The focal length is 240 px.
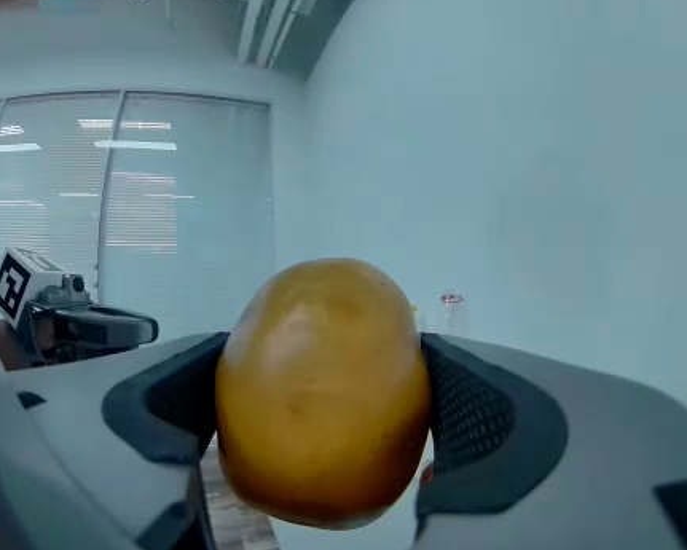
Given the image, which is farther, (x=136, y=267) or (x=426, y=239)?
(x=136, y=267)

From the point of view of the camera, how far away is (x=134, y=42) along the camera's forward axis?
937mm

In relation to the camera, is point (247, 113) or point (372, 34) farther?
point (247, 113)

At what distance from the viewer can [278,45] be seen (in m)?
1.284

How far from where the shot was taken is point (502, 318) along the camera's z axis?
1.927ft

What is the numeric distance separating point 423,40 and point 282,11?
47.41 inches

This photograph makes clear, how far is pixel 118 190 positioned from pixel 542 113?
81.06 inches

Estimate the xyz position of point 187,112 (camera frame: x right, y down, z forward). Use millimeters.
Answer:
(-1139, -1119, 1267)

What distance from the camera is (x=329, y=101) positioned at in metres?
1.298

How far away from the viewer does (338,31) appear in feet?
3.609

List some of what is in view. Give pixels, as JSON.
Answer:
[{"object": "round orange-yellow food", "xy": [324, 391]}]

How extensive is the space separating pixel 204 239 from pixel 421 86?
1.476 m

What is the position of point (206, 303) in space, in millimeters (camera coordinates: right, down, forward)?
(-864, 212, 1432)

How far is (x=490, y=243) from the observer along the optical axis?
591mm

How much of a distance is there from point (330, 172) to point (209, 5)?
7.114ft

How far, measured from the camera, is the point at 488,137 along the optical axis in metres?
0.530

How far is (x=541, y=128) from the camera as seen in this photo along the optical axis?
0.406 metres

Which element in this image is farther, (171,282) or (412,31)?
(171,282)
